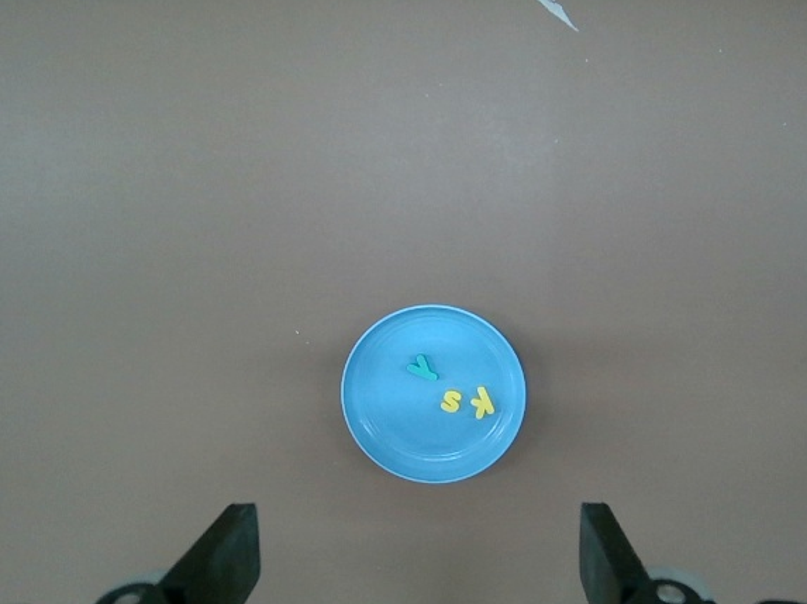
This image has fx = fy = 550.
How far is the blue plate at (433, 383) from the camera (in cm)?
58.9
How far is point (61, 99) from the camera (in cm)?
57.6
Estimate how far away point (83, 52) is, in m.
0.568
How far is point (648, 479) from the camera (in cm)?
61.6
